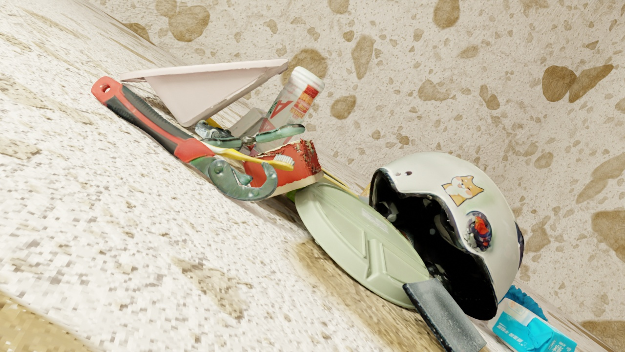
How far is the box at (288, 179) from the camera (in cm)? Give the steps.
Edge pixels: (249, 183), (317, 158)
Actual size ≈ 10.3 cm
Size in pixels = √((317 − 249)² + (183 − 158)²) = 72 px
Focal length ≈ 450 px
Depth = focal length × actual size / size in pixels = 450 × 10.3 / 72 = 64.4 cm
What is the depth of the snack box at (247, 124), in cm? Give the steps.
Edge pixels: (235, 136), (265, 111)
Actual size ≈ 8.0 cm
Size in pixels = √((265 − 235)² + (136 − 111)²) = 39 px
Depth = focal length × actual size / size in pixels = 450 × 8.0 / 39 = 92.3 cm
